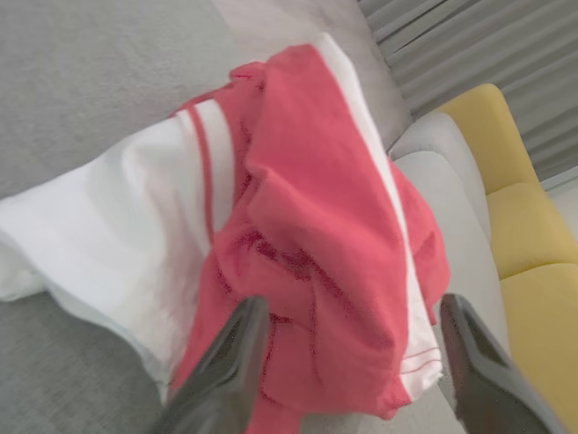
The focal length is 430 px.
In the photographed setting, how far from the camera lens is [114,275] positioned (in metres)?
0.148

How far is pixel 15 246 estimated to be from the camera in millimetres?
139

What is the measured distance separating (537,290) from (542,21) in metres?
2.496

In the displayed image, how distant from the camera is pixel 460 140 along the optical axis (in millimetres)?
2234

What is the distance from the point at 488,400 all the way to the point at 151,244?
120 mm

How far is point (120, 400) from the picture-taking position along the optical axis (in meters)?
0.159

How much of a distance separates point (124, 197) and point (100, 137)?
0.263 ft

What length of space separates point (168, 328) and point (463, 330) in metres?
0.099

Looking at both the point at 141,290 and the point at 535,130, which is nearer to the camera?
the point at 141,290

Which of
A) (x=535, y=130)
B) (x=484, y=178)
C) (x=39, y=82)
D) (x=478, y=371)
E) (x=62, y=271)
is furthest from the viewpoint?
(x=535, y=130)

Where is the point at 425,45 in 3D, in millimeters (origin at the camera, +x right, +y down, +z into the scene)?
(1036, -1293, 3308)

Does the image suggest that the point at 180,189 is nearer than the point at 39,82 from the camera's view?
Yes

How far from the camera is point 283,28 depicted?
5.596 feet

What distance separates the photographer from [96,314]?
0.142 metres

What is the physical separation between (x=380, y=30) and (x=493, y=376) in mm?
3665

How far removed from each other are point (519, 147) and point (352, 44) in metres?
1.194

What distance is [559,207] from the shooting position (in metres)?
2.616

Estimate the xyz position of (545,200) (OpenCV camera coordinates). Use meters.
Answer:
(1.354, -0.099, 2.137)

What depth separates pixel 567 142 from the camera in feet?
10.243

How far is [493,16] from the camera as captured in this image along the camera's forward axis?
3091 millimetres

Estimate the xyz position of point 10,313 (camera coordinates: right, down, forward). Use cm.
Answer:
(-9.1, 3.2, 14.9)

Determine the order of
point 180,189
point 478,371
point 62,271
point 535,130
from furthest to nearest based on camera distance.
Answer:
point 535,130
point 180,189
point 62,271
point 478,371

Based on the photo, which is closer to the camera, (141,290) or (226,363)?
(226,363)
